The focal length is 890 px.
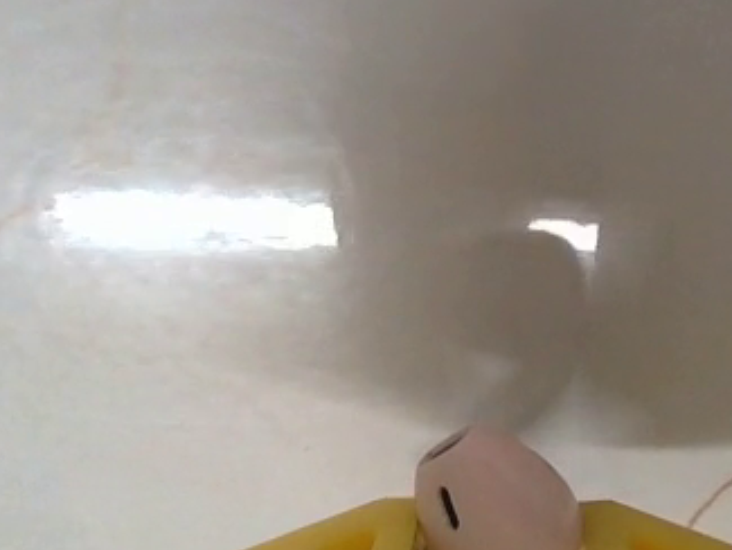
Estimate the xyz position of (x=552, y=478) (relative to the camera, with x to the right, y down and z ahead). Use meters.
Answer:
(0.017, 0.019, 0.081)

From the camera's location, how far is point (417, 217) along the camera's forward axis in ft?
0.29

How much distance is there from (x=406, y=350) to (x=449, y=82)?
0.03 metres

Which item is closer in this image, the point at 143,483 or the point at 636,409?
the point at 636,409

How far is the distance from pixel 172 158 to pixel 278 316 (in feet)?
0.07

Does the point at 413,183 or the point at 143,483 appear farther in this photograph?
the point at 143,483

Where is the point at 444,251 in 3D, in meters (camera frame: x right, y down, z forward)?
(0.008, -0.002, 0.090)

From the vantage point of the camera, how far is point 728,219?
0.264ft

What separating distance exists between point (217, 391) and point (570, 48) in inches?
2.32

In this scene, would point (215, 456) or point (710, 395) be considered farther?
point (215, 456)

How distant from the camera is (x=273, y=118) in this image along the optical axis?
85 millimetres

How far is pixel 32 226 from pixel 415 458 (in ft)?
0.17

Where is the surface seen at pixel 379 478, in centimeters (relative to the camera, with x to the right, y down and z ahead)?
(0.2, 2.5, 11.2)

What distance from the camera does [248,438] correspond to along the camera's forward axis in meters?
0.11

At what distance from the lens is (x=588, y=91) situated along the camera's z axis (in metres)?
0.08

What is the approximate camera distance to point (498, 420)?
4.00 inches

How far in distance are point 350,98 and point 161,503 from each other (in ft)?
0.22

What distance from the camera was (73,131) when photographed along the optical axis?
0.09m

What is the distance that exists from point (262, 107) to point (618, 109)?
0.03 metres

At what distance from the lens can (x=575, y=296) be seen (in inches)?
3.52

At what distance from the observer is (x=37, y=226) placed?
9.9cm
